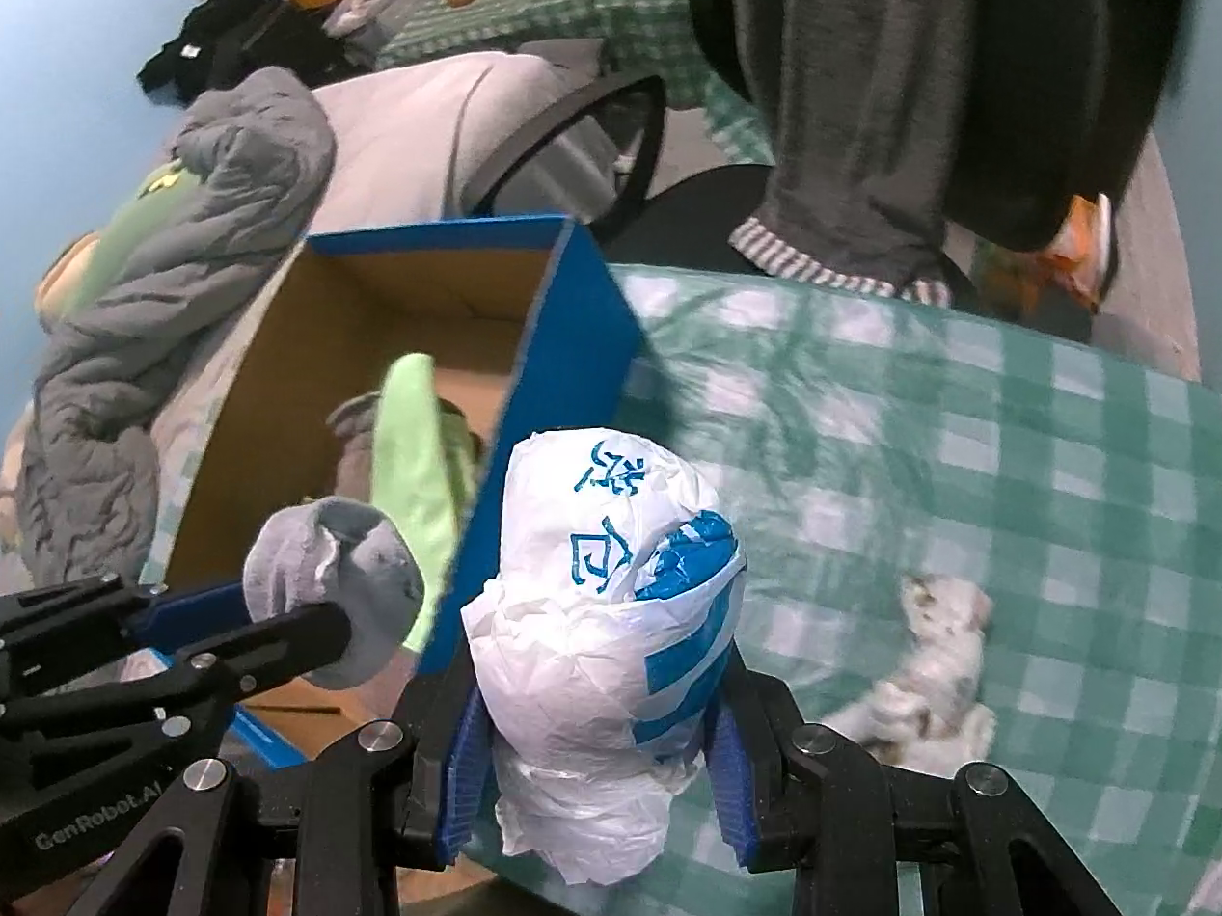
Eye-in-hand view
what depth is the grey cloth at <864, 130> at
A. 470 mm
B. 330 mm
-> A. 470 mm
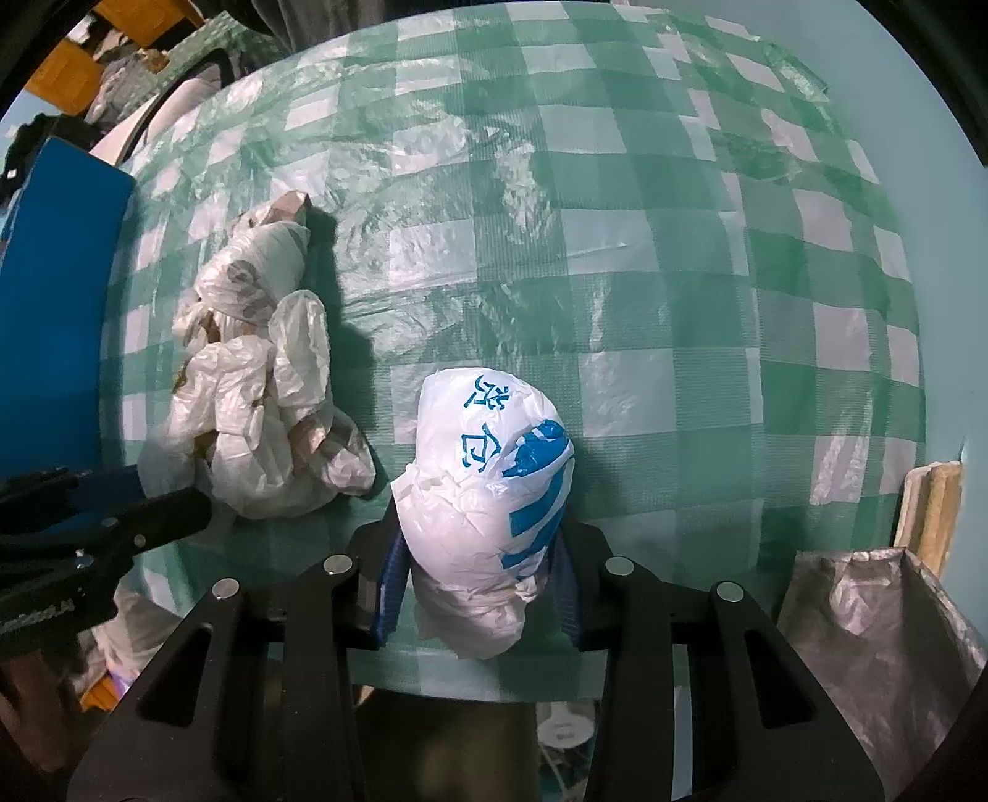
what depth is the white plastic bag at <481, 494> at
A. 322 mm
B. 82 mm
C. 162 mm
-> B. 82 mm
